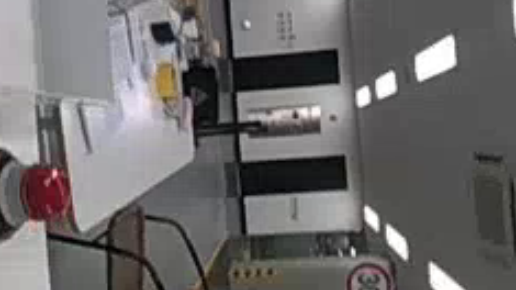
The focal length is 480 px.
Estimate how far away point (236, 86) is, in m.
9.42
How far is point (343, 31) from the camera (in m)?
9.09
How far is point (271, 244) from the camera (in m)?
9.78
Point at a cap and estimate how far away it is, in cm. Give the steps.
Pixel: (45, 183)
Endpoints: (47, 168), (47, 218)
Size in the image = 218 - 168 = 50 px
Physical size ~ 3.3 cm
Depth = focal length * physical size / size in the image = 480 * 3.3 / 50 = 31.7 cm
